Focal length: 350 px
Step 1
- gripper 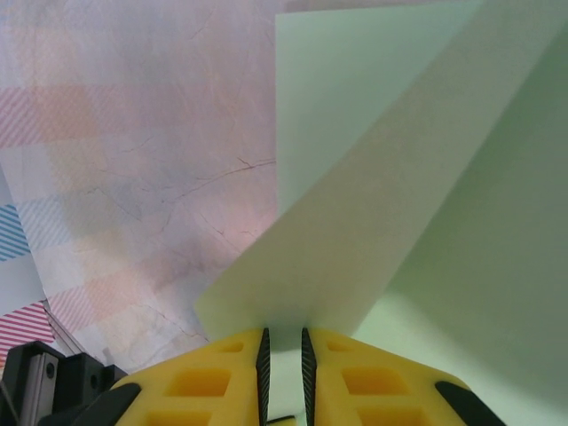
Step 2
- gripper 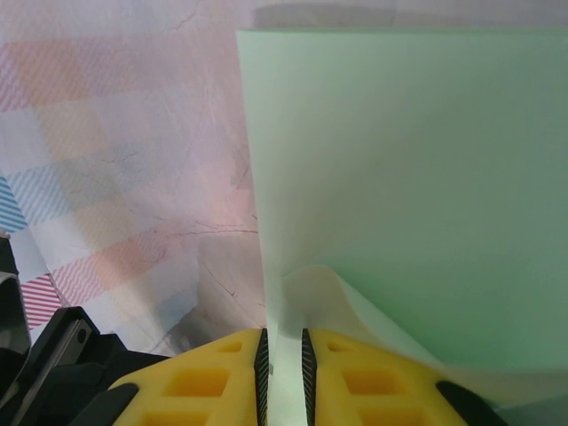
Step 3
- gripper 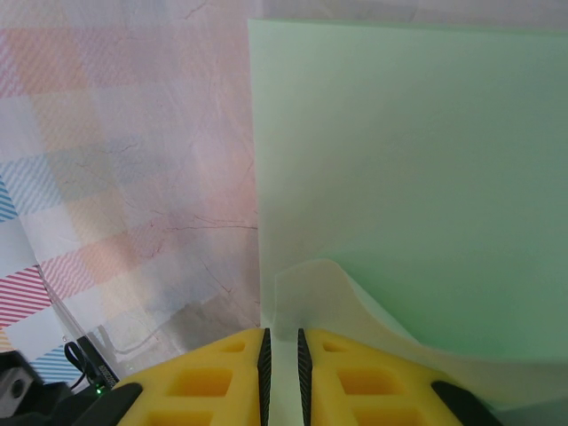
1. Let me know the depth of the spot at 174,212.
About 12.3 cm.
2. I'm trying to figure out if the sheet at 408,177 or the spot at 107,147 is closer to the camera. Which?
The sheet at 408,177.
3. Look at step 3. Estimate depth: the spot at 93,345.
About 40.6 cm.
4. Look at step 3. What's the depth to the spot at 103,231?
About 19.8 cm.
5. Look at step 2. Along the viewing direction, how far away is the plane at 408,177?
About 5.5 cm.
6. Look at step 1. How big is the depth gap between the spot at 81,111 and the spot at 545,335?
About 15.2 cm.
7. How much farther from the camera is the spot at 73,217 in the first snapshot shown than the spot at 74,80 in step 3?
16.9 cm.
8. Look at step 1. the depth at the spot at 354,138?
About 9.5 cm.
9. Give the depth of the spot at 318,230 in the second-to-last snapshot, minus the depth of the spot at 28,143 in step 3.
-18.9 cm.
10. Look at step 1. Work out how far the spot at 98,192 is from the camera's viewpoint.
About 25.0 cm.
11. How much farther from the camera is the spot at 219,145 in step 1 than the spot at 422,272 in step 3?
7.9 cm.
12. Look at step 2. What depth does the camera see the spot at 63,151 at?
About 20.1 cm.
